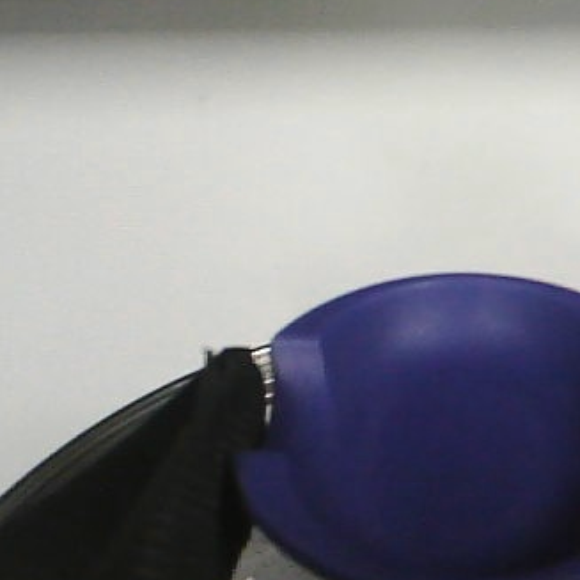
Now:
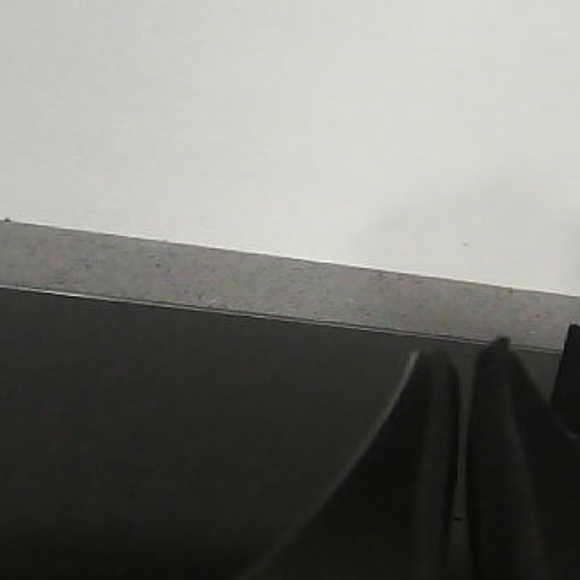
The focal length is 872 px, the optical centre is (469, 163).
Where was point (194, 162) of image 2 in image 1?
out of view
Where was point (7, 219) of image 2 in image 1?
out of view
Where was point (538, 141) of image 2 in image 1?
hidden
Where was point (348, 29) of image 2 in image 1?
[140, 251]
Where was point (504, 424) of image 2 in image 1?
on the gripper
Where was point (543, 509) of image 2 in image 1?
on the gripper
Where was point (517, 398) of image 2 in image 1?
on the gripper
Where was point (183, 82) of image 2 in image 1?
out of view
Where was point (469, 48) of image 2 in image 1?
[307, 233]
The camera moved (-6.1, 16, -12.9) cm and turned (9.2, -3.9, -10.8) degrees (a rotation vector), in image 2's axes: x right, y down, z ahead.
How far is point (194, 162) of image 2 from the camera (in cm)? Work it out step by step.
Same point in image 1: out of view, so can't triangulate
Depth by eye ~ 54.3 cm
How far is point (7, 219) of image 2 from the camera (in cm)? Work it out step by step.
Same point in image 1: out of view, so can't triangulate
Depth by eye ~ 54.0 cm
